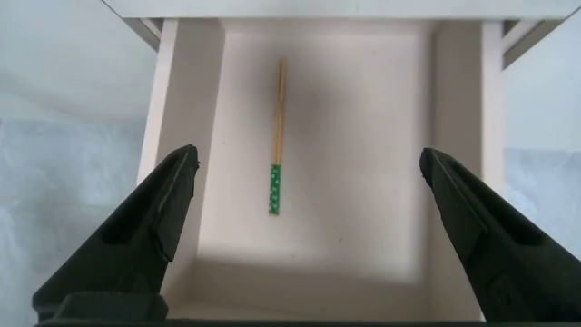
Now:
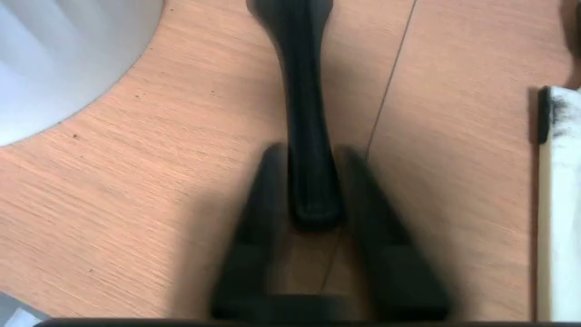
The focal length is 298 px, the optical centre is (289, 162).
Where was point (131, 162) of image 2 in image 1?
out of view
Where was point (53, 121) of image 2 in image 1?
out of view
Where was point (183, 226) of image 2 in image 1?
out of view
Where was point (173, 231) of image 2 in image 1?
out of view
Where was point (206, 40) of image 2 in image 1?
out of view
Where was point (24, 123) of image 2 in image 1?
out of view
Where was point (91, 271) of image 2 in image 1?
out of view
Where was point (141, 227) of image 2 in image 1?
out of view
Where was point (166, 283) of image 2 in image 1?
out of view
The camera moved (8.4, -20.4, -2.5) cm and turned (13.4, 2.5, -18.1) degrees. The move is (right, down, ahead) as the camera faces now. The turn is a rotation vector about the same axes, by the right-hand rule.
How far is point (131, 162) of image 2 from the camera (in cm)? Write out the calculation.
Match in image 1: out of view, so can't triangulate
Depth by eye: about 14.4 cm
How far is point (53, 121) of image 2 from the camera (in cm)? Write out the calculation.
Match in image 1: out of view, so can't triangulate
Depth by eye: about 14.1 cm
